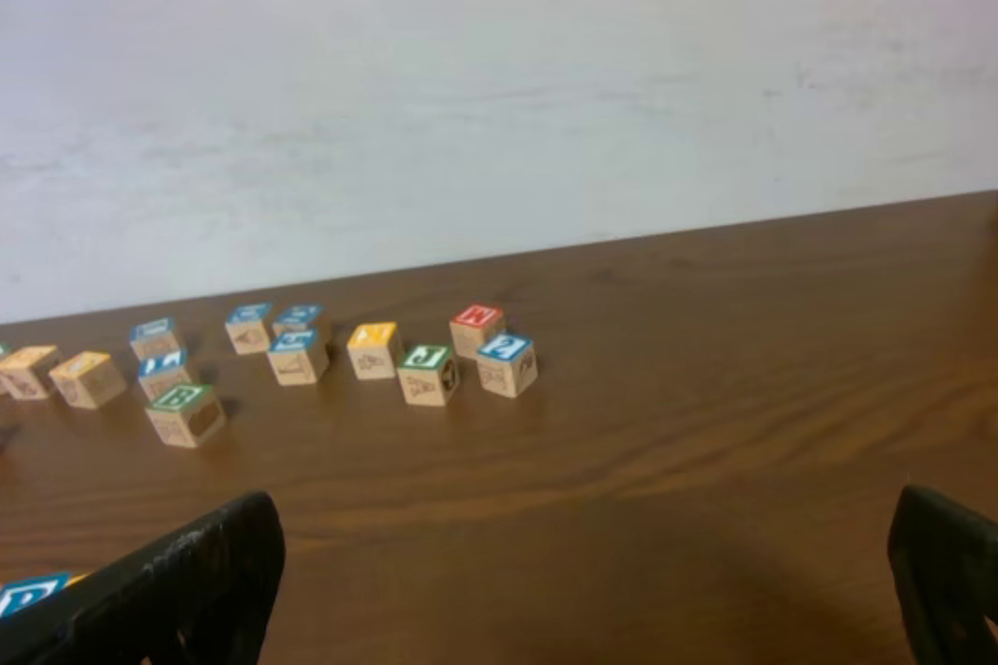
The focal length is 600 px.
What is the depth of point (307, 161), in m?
0.556
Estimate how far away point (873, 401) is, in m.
0.374
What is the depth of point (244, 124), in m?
0.533
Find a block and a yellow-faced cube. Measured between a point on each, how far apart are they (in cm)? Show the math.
Block: pixel (185, 414), depth ≈ 38.2 cm
Yellow-faced cube: pixel (87, 377), depth ≈ 43.5 cm
Offset across the image ≈ 10.9 cm
Depth offset = 43.5 − 38.2 = 5.3 cm
Straight-line distance = √(offset across the image² + depth offset²) = √(10.9² + 5.3²) = 12.1 cm
